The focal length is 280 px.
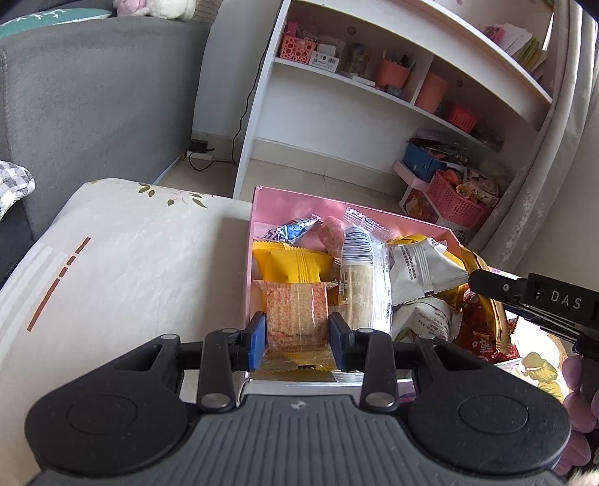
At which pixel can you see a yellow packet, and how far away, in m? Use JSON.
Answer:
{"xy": [295, 263], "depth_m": 0.205}

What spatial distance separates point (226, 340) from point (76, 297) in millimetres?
164

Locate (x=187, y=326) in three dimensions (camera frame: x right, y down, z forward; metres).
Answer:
(-0.080, 0.053, 0.187)

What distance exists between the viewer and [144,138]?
1.814ft

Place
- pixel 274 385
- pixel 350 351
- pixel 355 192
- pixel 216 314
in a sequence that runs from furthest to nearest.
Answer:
pixel 355 192 → pixel 216 314 → pixel 274 385 → pixel 350 351

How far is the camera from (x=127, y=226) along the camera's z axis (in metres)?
0.234

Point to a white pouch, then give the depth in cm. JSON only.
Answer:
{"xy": [419, 267], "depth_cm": 20.3}

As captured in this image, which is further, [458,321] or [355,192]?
[355,192]

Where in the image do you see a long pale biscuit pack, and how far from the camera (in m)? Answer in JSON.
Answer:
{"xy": [359, 280], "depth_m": 0.185}

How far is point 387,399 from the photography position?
0.059m

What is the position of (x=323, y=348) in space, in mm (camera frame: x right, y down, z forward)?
(14, 49, 140)

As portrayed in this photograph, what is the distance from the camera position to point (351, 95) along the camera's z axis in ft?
3.106

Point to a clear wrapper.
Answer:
(297, 314)

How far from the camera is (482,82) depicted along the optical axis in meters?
0.527

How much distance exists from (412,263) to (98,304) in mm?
245

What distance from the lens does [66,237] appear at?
199 mm

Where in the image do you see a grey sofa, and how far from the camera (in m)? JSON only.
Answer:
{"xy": [86, 104], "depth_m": 0.291}

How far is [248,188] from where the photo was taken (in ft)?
3.079

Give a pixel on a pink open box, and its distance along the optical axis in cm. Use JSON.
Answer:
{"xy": [299, 203], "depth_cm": 28.5}

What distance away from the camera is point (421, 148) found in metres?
0.981

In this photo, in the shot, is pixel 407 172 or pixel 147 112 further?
pixel 407 172

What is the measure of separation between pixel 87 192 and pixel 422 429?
359 millimetres

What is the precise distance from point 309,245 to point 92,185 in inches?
10.68
